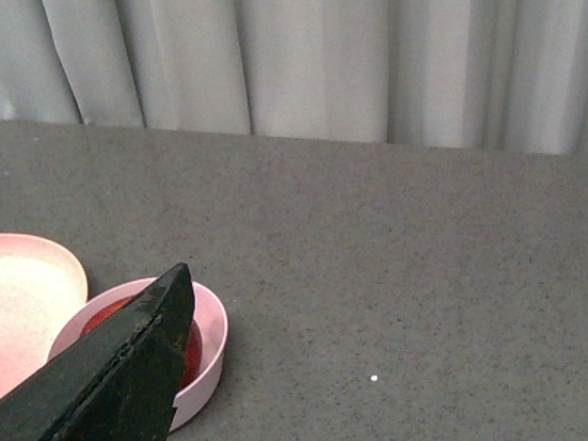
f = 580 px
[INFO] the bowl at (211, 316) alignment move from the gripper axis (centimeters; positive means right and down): [-12.7, 25.2]
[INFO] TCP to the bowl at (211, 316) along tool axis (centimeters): 23.2
